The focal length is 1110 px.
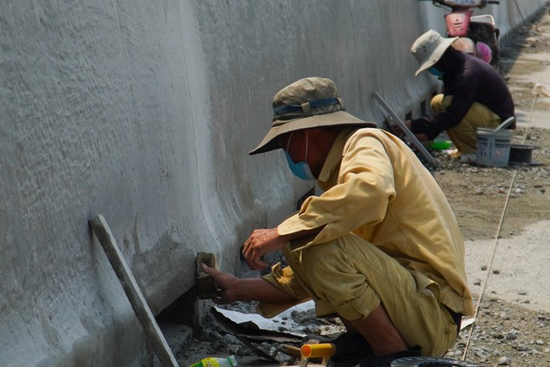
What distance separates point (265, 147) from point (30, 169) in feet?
4.85

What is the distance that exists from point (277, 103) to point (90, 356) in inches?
60.1

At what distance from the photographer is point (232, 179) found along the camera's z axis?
5.46 metres

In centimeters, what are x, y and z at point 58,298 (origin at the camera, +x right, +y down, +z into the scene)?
(-67, 36, 342)

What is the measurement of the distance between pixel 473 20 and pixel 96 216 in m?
10.7

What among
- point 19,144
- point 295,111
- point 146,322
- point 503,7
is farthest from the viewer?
point 503,7

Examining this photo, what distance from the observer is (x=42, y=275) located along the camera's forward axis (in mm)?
3336

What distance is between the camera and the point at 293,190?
654cm

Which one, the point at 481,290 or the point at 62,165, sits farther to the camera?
the point at 481,290

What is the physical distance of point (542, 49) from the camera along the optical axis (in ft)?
88.7

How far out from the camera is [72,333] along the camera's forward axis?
11.3 ft

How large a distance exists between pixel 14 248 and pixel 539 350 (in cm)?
276

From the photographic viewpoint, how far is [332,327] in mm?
5176

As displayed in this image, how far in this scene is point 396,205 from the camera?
4544 mm

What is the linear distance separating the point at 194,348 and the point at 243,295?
0.34 meters

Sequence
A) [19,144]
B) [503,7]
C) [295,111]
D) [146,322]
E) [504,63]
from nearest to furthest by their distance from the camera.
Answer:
1. [19,144]
2. [146,322]
3. [295,111]
4. [504,63]
5. [503,7]

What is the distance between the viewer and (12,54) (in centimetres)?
321

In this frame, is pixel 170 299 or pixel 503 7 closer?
pixel 170 299

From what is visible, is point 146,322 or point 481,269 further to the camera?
point 481,269

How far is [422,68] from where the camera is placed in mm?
10018

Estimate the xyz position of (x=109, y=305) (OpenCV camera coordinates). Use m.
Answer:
(-0.57, 0.42, 3.79)

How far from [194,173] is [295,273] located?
75 cm

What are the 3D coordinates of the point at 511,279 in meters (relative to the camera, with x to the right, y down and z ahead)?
(1.27, 0.51, 6.22)
